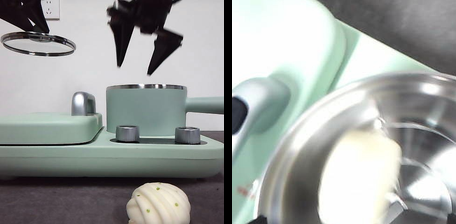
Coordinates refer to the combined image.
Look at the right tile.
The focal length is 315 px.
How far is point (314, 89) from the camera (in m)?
0.210
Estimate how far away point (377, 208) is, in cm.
18.3
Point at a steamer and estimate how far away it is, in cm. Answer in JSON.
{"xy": [407, 200], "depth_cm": 20.3}
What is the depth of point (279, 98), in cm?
19.6
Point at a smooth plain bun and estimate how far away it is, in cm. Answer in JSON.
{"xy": [358, 182], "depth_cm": 17.6}
